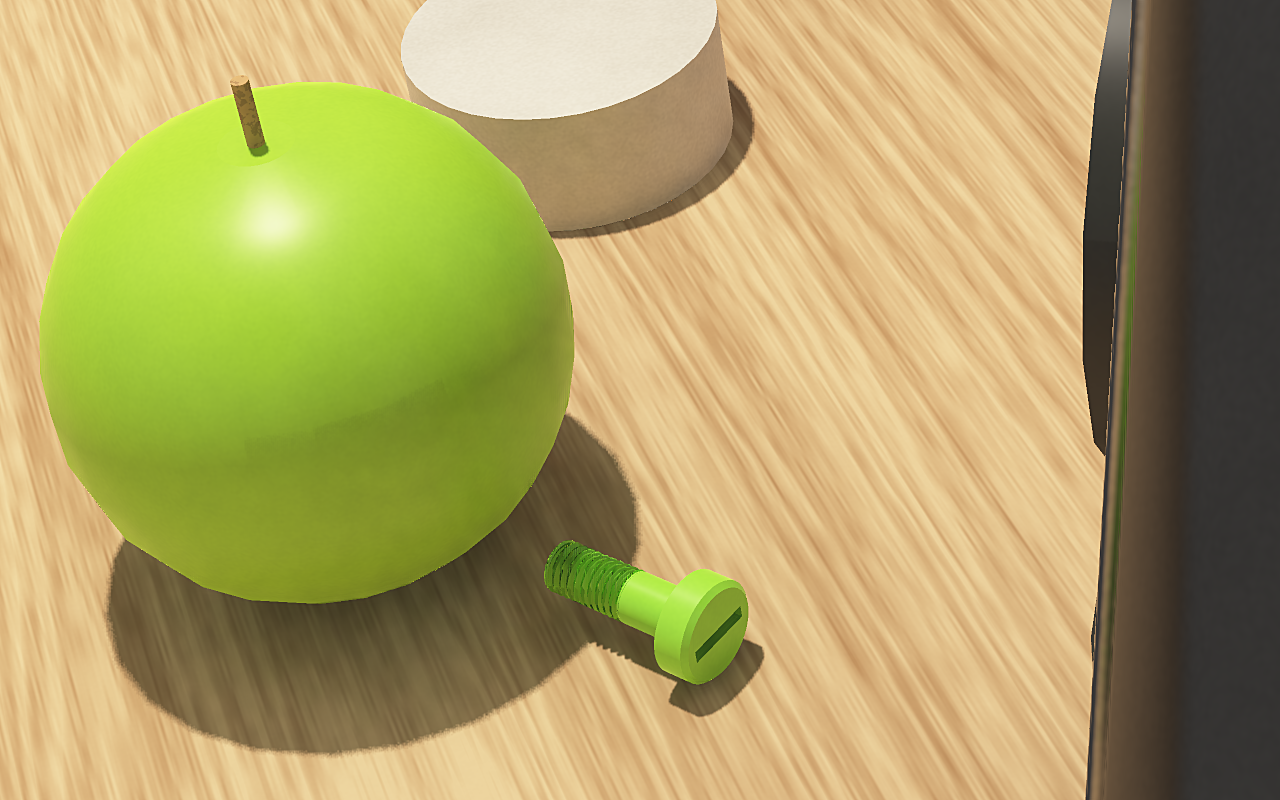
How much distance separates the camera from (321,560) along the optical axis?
0.406m

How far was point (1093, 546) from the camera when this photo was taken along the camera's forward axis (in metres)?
0.424

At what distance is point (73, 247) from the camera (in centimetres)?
41.1

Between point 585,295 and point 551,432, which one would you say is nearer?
point 551,432

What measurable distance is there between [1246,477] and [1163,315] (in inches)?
0.55

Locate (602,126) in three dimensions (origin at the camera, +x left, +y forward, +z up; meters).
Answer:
(0.006, 0.487, 0.044)

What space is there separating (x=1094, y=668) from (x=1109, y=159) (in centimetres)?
10.1

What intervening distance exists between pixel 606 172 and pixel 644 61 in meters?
0.019

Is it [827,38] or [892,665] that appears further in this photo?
[827,38]

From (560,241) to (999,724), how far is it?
134 mm

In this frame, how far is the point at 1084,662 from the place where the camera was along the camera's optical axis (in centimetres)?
40.7

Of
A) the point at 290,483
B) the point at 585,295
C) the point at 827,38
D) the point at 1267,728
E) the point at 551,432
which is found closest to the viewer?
the point at 1267,728

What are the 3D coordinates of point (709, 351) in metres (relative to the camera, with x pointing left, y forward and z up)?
(-0.011, 0.470, 0.008)

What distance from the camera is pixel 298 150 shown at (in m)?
0.404

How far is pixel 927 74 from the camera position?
20.47 inches

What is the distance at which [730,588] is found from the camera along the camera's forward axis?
408mm

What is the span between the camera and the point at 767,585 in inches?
16.81
